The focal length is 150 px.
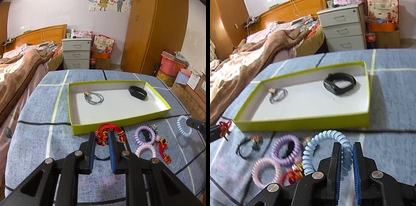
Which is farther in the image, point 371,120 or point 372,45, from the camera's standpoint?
point 372,45

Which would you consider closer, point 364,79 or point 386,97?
point 386,97

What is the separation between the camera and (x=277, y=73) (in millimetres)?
470

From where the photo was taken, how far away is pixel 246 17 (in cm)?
204.9

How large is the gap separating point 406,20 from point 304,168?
6.025 feet

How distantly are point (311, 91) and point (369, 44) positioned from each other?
4.458 ft

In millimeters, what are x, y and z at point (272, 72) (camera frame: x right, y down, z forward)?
(-146, -109, 494)

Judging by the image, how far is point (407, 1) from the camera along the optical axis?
1.062 metres

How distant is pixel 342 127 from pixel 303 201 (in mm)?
159

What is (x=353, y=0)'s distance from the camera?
4.031 feet

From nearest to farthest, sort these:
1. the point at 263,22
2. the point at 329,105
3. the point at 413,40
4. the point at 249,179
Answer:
the point at 249,179 < the point at 329,105 < the point at 413,40 < the point at 263,22

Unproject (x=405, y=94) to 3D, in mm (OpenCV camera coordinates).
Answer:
(159, -17, 216)

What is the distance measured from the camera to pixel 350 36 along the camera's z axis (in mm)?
1273

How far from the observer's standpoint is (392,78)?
25.8 cm

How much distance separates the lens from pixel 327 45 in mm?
1426

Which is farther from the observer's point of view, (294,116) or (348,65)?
(348,65)

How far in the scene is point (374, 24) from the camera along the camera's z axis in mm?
1271

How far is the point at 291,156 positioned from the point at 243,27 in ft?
8.524

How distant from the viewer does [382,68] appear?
0.968 ft

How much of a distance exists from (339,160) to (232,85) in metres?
0.849

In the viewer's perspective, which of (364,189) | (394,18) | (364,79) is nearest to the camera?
(364,189)

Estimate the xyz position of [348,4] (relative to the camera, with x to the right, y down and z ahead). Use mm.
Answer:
(303, -1045, 1240)

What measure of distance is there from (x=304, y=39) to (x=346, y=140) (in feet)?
4.059
